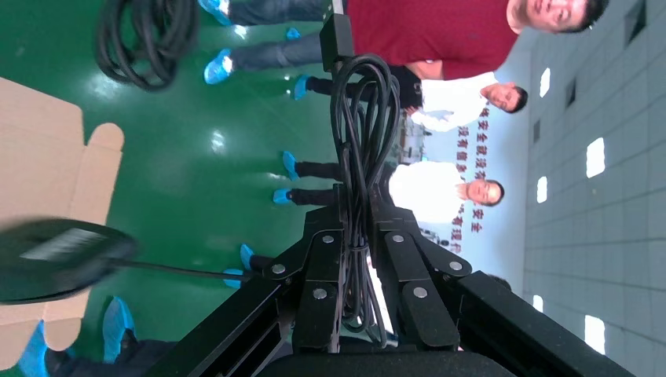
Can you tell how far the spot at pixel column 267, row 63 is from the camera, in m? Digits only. 1.459
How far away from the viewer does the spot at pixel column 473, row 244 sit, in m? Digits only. 4.621
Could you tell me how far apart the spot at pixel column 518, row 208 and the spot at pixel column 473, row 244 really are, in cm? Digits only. 76.7
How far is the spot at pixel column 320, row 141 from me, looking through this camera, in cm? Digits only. 254.9
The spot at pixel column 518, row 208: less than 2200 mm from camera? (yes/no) no
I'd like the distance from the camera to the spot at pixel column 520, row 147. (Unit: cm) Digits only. 465.2
